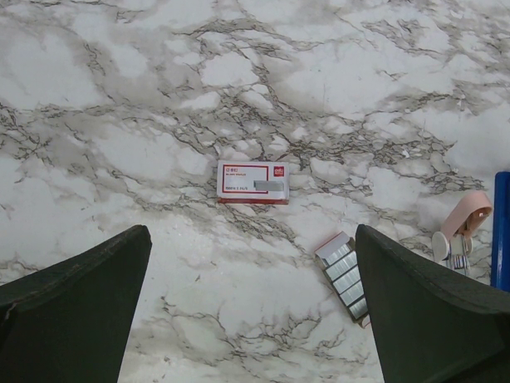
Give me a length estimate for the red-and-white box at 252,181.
6.5 cm
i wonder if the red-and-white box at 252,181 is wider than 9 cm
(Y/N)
N
